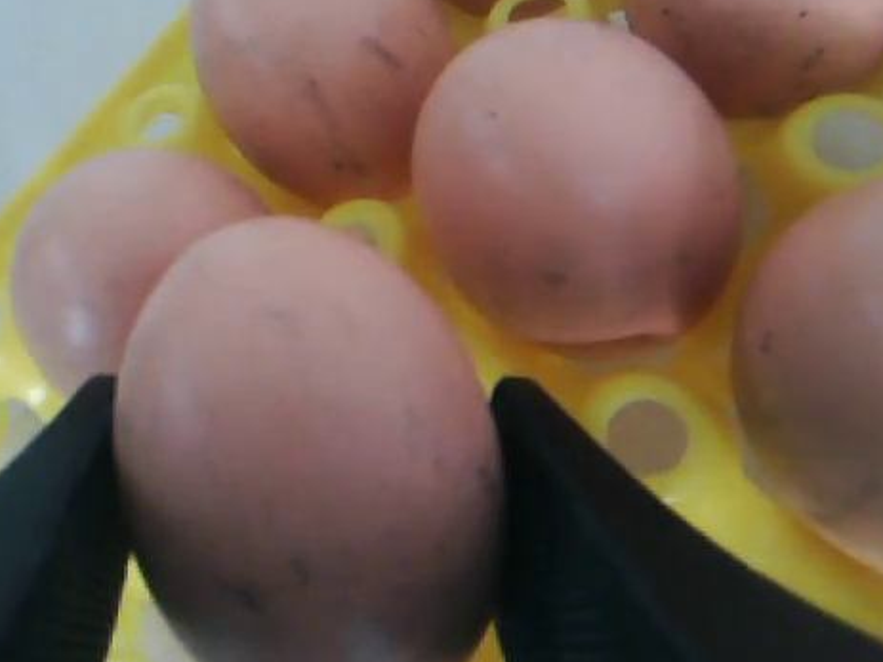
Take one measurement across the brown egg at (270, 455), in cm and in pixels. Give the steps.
Physical size ≈ 3.9 cm
Opposite edges: (117, 455), (498, 455)
Size in the image = 498 - 117 = 381 px
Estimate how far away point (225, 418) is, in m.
0.089
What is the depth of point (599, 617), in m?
0.081
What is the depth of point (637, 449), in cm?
11.7
